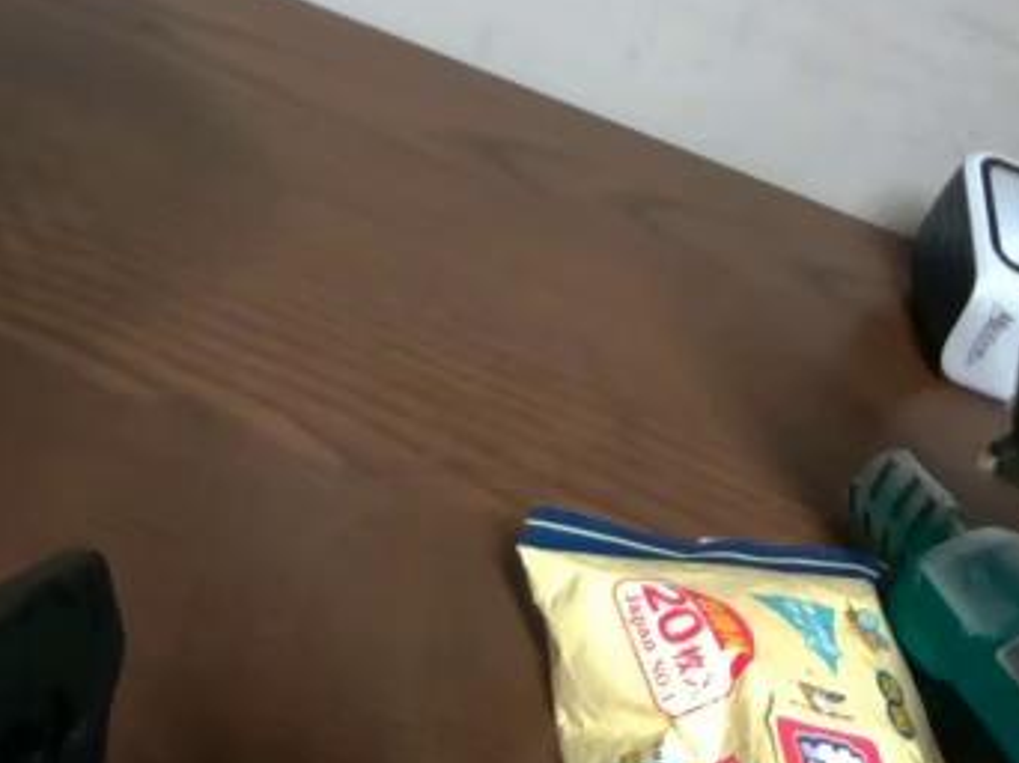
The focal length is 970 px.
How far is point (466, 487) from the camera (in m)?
0.328
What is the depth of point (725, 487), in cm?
37.6
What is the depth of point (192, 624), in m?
0.254
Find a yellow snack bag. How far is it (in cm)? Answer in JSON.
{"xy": [731, 684], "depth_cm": 25.6}
